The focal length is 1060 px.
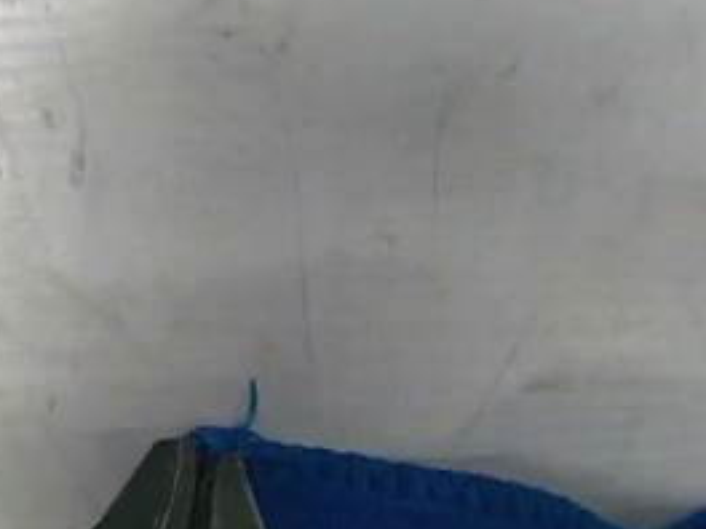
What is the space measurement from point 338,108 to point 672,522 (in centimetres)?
8.4

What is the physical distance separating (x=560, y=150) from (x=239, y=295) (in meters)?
0.05

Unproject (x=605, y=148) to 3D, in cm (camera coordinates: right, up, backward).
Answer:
(3.6, 1.6, -15.8)

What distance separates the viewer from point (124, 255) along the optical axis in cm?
14.5

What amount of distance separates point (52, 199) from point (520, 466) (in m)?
0.08

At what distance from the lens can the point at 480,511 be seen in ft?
0.50

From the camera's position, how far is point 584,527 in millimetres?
152

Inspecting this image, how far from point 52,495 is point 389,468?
0.05 meters

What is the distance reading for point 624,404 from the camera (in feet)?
0.54

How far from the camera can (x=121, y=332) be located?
0.15 m

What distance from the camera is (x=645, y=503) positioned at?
0.550ft

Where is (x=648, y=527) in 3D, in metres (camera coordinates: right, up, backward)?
(0.046, -0.042, -0.168)

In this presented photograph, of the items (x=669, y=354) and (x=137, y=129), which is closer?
(x=137, y=129)

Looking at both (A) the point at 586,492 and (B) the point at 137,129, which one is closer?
(B) the point at 137,129

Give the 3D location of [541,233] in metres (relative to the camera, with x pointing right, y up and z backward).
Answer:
(0.027, 0.004, -0.158)

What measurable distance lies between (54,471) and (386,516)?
0.05 m

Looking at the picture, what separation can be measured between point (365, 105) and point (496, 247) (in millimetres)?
28

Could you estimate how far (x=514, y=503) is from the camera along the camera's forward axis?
15.3 centimetres

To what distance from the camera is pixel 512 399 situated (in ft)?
0.53

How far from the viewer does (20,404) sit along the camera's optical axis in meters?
0.14
